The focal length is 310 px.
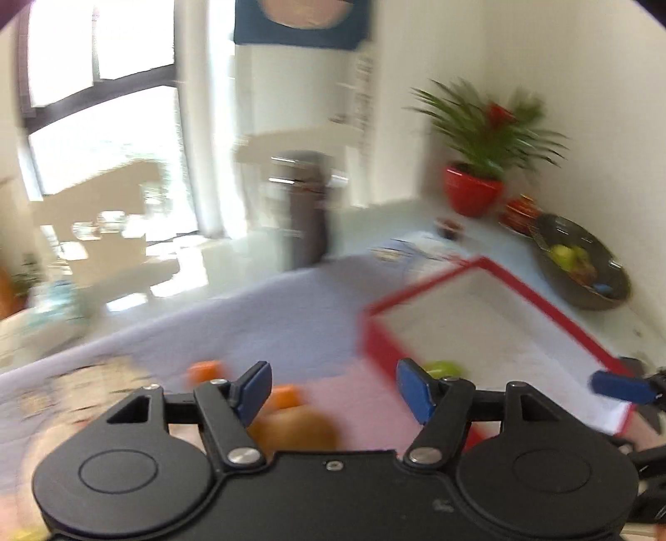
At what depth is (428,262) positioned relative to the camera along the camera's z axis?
0.485 metres

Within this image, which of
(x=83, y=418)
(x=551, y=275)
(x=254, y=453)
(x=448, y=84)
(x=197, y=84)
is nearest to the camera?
(x=254, y=453)

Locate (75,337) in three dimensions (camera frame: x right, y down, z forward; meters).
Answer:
(-0.410, 0.073, 0.358)

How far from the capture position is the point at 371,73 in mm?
762

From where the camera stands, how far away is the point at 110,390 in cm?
28.0

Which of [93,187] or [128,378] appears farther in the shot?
[93,187]

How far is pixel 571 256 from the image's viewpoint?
493 millimetres

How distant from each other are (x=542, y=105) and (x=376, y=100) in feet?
1.584

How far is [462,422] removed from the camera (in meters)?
0.072

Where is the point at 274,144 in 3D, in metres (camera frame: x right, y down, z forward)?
(-0.140, -0.343, 0.659)

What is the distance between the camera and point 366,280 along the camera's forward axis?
1.468 feet

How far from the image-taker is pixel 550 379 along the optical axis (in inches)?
12.45

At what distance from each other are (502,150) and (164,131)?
1.728 m

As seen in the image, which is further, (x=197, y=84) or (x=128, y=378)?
(x=197, y=84)

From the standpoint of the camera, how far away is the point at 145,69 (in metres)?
1.121

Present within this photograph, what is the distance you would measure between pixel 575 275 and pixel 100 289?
3.016ft

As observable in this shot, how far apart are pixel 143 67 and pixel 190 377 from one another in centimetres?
176.2

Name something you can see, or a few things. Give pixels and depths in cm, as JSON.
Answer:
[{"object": "green apple", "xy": [441, 368], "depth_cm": 29.0}, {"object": "red-rimmed white box", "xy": [541, 300], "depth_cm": 34.1}, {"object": "brown fruit", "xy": [291, 429], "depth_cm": 23.1}]
